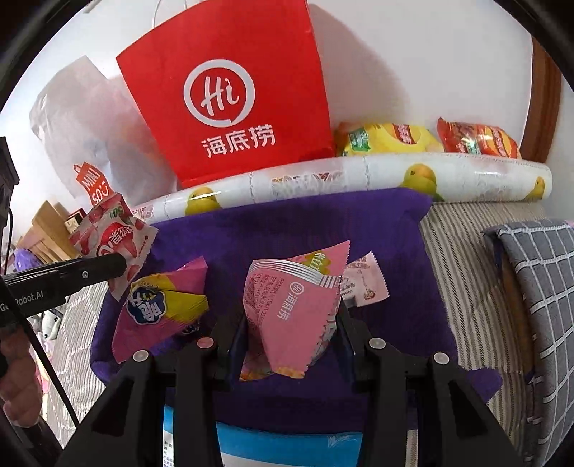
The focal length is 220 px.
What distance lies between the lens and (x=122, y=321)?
137 mm

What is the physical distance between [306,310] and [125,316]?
0.523 ft

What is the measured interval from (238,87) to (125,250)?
0.623 ft

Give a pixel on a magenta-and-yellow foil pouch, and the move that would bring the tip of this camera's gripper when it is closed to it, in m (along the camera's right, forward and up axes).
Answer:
(161,309), offset (-0.109, 0.027, -0.018)

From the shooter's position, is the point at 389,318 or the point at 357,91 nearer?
the point at 389,318

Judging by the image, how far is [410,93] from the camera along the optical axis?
254 millimetres

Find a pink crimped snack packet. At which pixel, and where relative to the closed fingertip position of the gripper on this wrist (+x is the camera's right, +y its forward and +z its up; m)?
(292, 309), offset (-0.001, -0.046, 0.011)

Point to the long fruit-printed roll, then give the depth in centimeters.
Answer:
(359, 176), 21.1 centimeters

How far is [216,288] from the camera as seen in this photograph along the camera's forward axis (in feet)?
0.712

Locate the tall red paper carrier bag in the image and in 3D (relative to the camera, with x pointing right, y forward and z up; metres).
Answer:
[230, 86], at (-0.064, 0.181, 0.165)

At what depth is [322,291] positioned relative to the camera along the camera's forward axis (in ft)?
0.293

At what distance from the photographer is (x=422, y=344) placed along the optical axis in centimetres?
12.4

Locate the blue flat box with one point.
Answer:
[287,449]

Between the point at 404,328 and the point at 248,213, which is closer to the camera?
the point at 404,328

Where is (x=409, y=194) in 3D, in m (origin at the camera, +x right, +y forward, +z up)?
(0.116, 0.192, 0.049)

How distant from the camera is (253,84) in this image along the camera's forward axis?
0.592 feet

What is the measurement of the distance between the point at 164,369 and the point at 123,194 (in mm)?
321

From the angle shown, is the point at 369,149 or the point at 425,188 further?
the point at 369,149

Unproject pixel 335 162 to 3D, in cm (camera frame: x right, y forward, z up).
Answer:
(4.5, 21.7, 8.6)

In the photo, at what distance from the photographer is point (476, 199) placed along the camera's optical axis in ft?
0.681

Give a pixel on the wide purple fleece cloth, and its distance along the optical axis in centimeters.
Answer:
(294, 230), 23.3 centimeters

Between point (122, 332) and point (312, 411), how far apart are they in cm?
16.3

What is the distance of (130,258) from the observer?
14.1 centimetres
